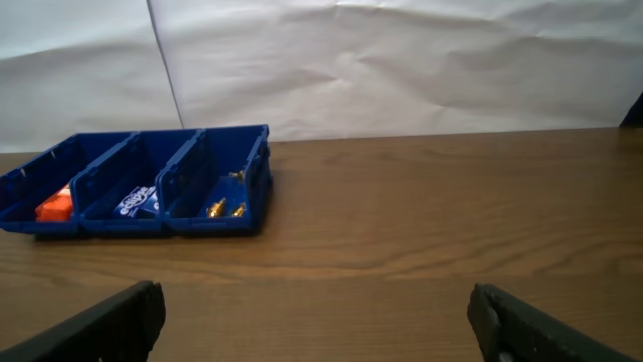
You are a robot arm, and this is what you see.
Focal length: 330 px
Not the pixel distance, the real one: how far is the point at [553, 182] from the point at [584, 279]? Tell me briefly. Answer: Straight line: 186mm.
Measure the straight-line distance from the point at [128, 109] to the point at [447, 281]. Tell me briefly. Answer: Just about 582mm.
Depth of the point at [349, 156] from the viewer? Tell me briefly. Answer: I'd say 551mm.
